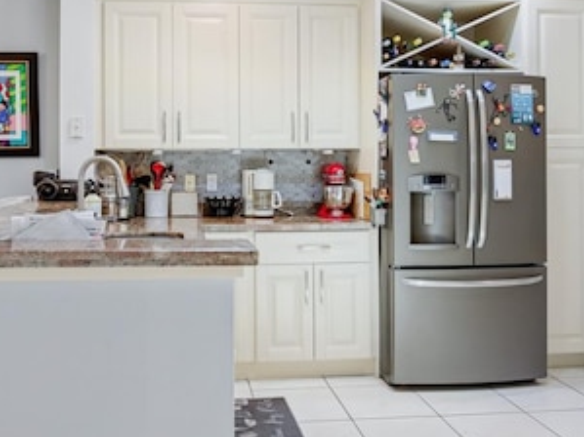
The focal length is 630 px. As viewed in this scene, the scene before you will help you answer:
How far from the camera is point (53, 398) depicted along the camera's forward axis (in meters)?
1.55

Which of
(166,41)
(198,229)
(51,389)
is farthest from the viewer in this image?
(166,41)

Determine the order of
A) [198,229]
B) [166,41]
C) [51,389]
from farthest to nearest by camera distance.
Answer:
1. [166,41]
2. [198,229]
3. [51,389]

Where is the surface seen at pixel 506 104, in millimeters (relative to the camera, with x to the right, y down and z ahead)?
(1191, -648, 3581)

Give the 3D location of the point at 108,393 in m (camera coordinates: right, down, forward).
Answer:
(-0.46, 0.43, 1.57)

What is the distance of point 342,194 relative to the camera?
4.07 meters

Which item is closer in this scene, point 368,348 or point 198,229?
point 198,229

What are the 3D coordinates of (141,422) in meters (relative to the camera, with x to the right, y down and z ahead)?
(-0.38, 0.50, 1.58)

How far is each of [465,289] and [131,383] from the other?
7.97 feet

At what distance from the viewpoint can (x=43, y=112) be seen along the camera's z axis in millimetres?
3965

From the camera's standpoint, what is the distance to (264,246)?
3.68m

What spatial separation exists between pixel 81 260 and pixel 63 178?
2.35 metres

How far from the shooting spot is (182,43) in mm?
3714

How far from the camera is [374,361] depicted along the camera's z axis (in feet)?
12.6

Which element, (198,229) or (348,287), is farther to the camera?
(348,287)

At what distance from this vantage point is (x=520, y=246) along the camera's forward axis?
12.0ft

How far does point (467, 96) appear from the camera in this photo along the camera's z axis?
11.6ft

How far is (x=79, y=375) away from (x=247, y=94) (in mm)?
2552

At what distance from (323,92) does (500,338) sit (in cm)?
175

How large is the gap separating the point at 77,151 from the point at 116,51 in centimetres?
64

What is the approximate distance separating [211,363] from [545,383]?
279 cm

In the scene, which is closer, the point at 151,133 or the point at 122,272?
the point at 122,272

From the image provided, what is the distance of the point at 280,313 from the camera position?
3.71 metres
